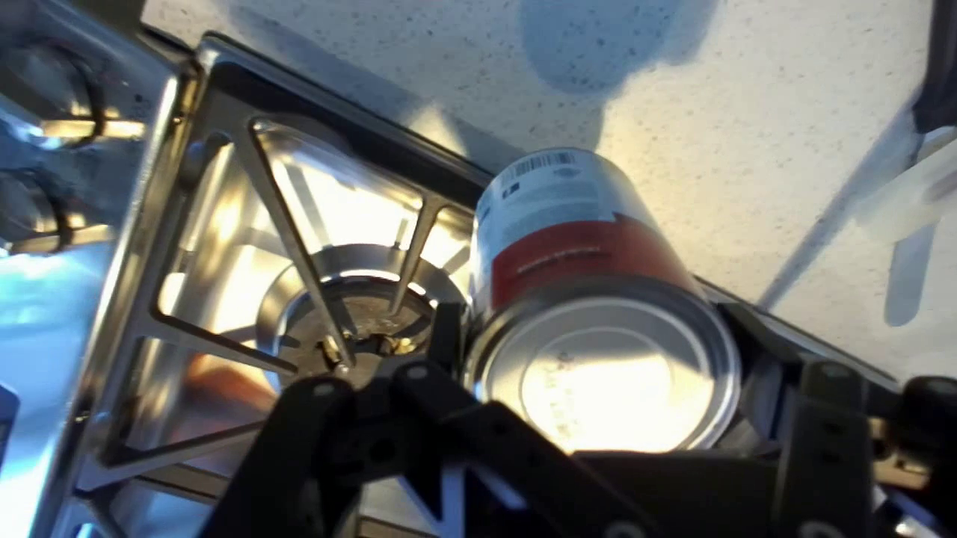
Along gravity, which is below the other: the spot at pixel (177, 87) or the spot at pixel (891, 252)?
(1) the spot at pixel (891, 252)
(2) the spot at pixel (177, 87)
(1)

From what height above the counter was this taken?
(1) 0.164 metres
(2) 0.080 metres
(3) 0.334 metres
(3)

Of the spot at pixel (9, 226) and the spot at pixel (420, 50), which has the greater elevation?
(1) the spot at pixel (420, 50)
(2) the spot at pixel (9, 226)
(2)

